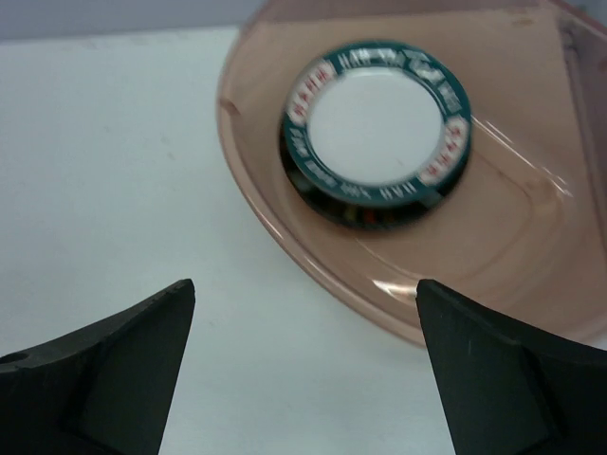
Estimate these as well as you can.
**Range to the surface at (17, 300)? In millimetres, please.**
459

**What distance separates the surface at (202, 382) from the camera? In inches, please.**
16.6

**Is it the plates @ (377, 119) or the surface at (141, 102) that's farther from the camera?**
surface at (141, 102)

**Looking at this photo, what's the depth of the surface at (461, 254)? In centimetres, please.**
43.8

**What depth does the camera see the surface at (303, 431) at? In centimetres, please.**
40.2

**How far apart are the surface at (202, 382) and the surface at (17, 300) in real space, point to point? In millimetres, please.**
259

